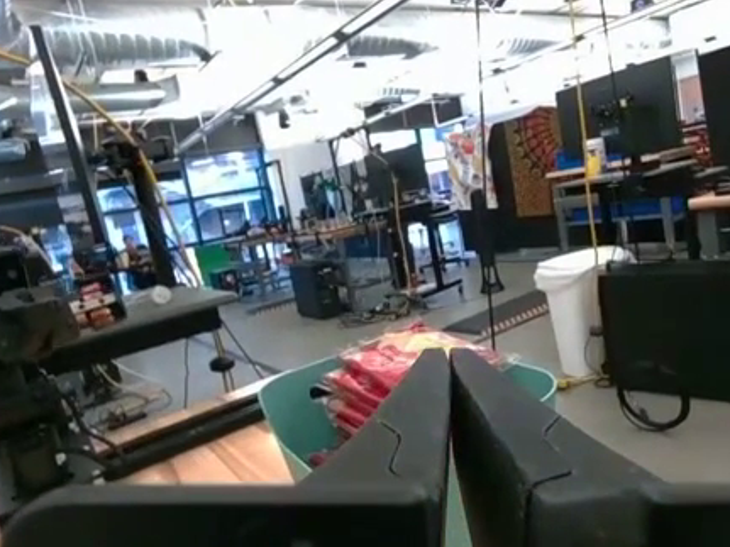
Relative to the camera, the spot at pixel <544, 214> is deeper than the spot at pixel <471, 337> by 1.47 m.
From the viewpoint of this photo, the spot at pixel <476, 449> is 0.08 m away.
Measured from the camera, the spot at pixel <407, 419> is 0.07 m away.
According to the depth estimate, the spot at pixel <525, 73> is 5.31 m from the camera.
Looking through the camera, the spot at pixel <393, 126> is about 5.40 m away.
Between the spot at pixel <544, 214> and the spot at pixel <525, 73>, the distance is 1.49 m.
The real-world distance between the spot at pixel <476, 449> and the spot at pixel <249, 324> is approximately 5.10 m.
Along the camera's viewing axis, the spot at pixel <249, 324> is 5.05 m out.
